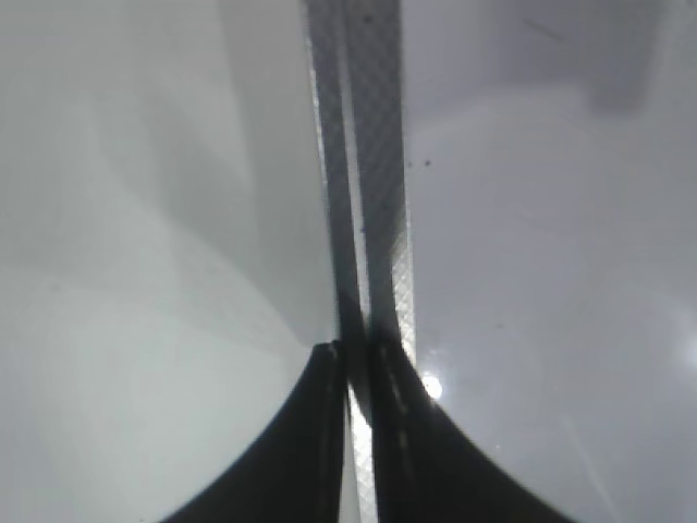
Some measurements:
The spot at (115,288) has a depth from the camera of 12.8 cm.
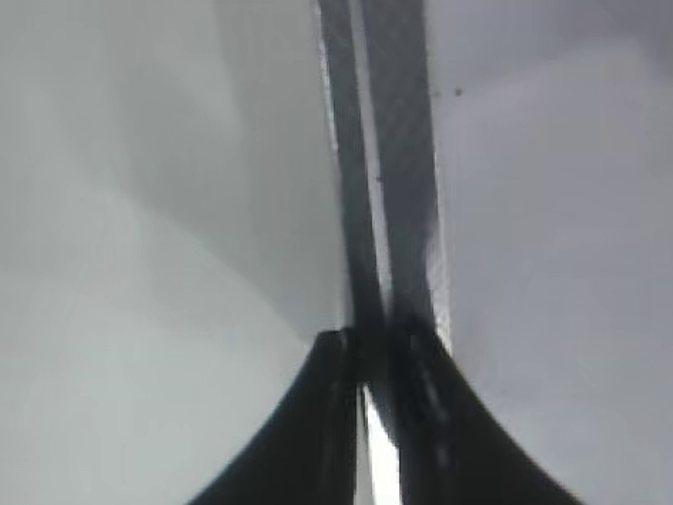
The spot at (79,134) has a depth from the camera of 12.7 cm.
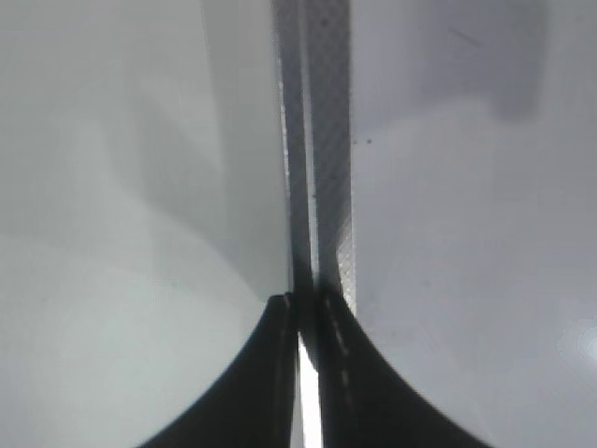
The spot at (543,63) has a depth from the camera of 12.2 cm.
